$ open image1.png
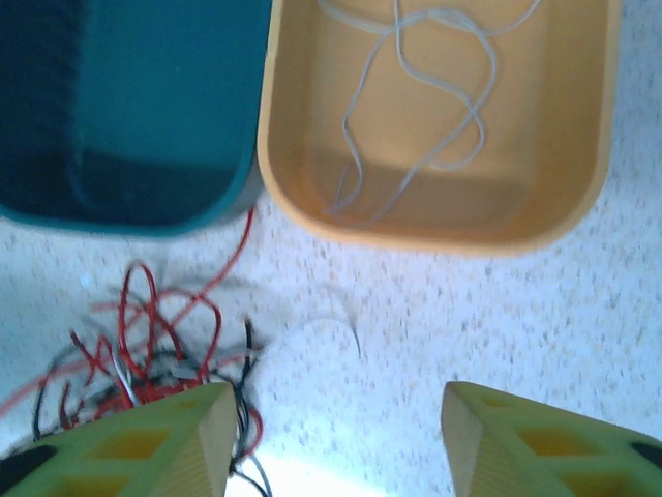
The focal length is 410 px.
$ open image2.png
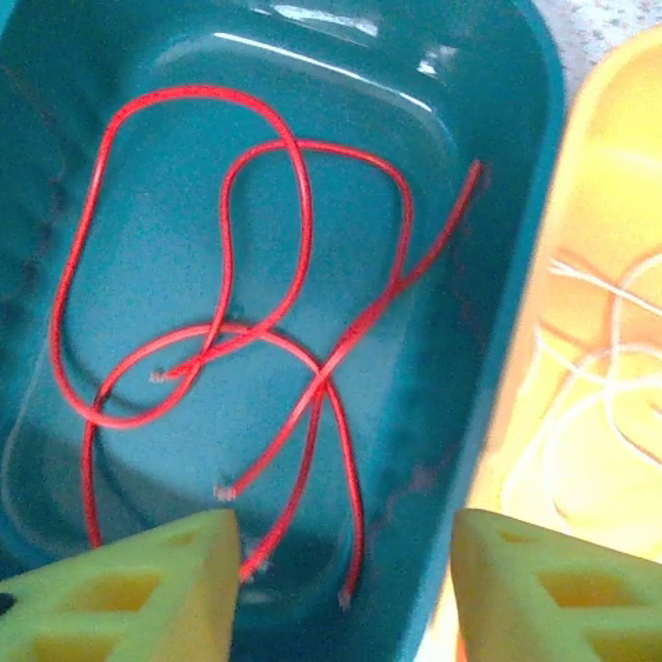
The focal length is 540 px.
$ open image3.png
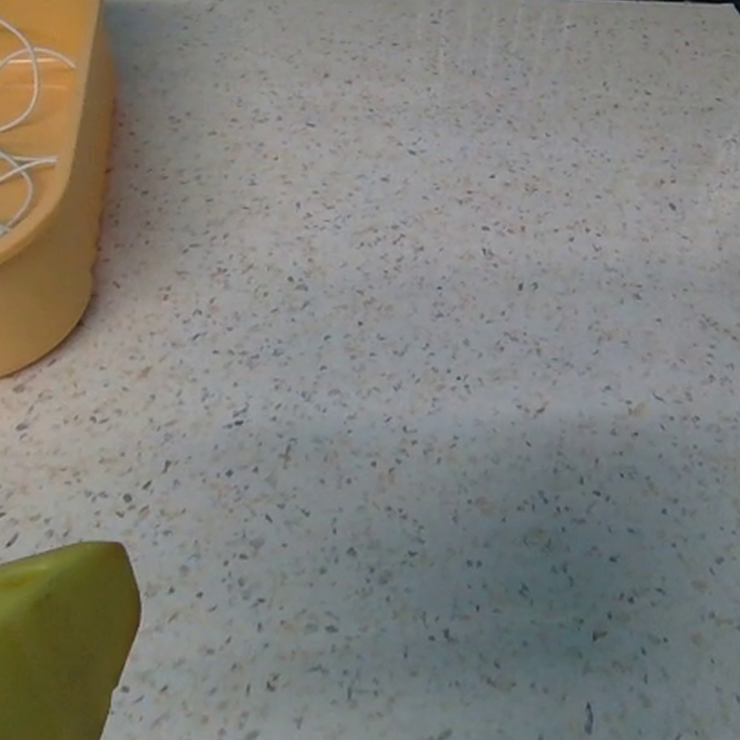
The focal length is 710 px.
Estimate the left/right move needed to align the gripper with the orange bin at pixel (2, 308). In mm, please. 157 to the left
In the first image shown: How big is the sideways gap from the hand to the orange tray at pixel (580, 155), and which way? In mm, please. 117 to the right
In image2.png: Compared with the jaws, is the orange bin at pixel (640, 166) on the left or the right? right
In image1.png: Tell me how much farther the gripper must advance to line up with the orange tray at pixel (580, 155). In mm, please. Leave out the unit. 126
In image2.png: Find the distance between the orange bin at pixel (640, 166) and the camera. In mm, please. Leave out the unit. 221
